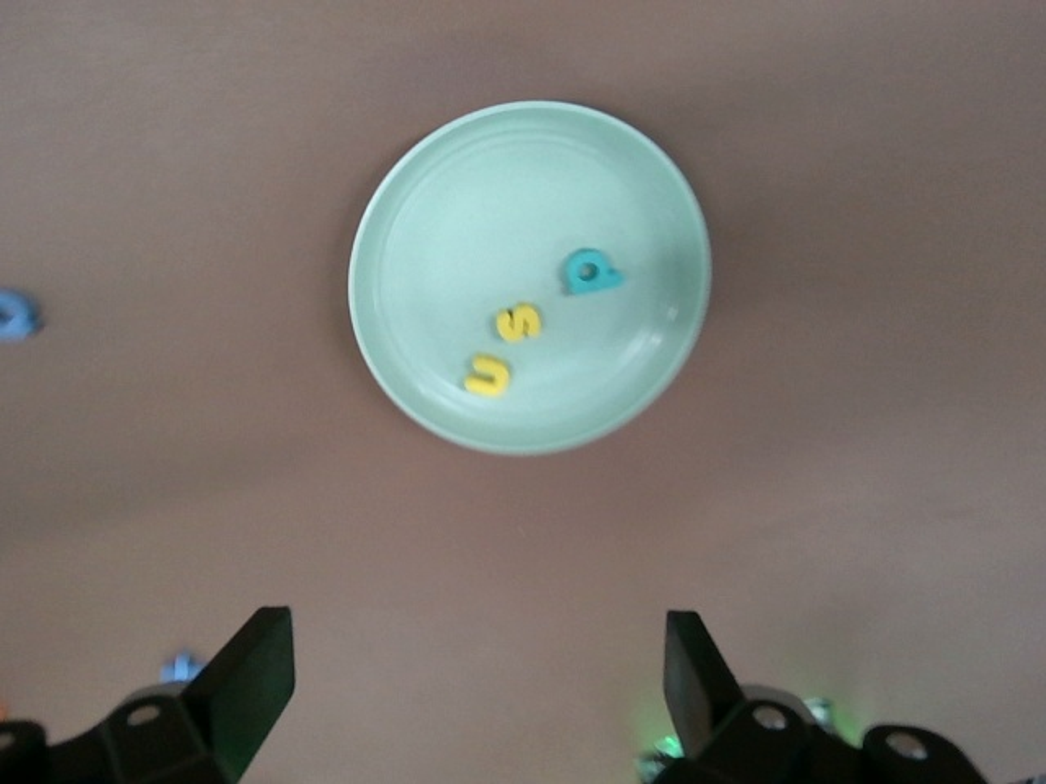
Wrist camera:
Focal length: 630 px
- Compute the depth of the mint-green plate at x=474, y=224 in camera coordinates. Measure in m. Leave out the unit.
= 0.344
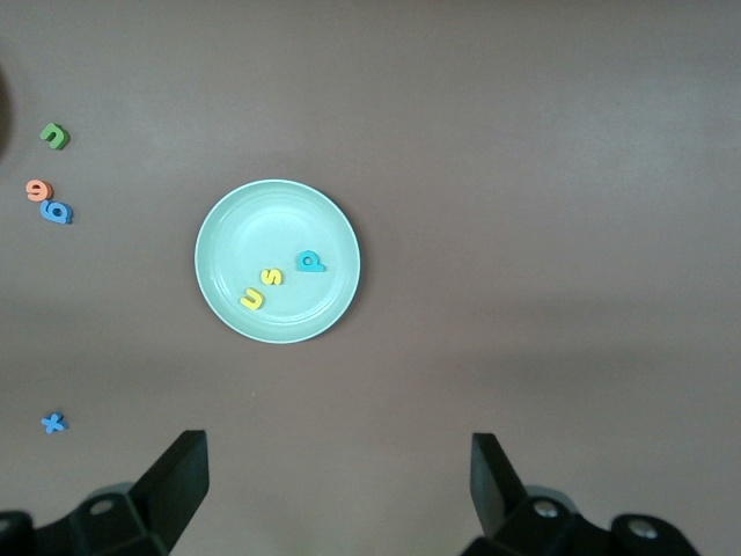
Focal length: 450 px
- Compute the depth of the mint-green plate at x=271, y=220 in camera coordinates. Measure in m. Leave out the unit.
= 0.549
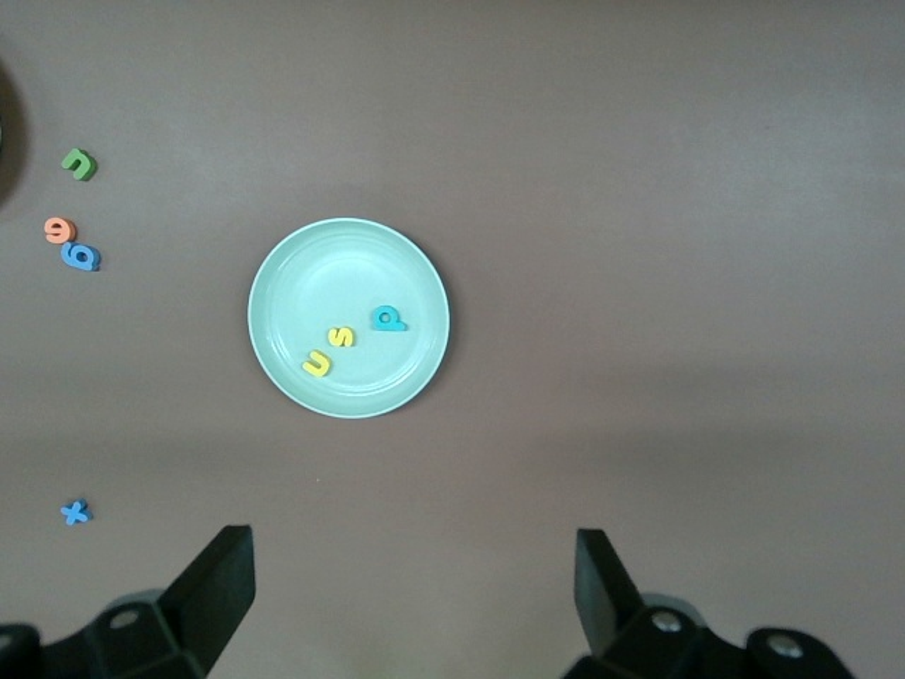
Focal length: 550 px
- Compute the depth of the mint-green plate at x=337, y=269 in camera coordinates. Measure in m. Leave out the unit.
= 0.549
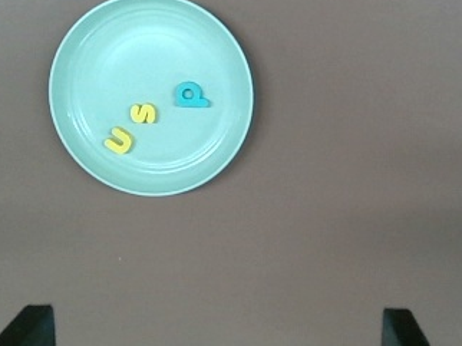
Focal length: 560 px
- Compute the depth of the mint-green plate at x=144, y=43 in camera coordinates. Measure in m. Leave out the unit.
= 0.548
